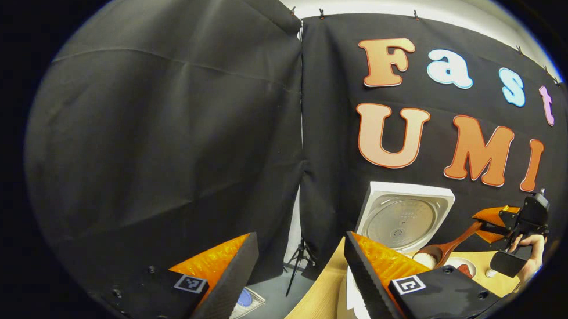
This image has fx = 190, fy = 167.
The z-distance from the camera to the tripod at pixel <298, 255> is 122.5 cm.
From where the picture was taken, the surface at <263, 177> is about 75.7 cm away.
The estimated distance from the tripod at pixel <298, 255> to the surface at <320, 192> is 66.8 cm.
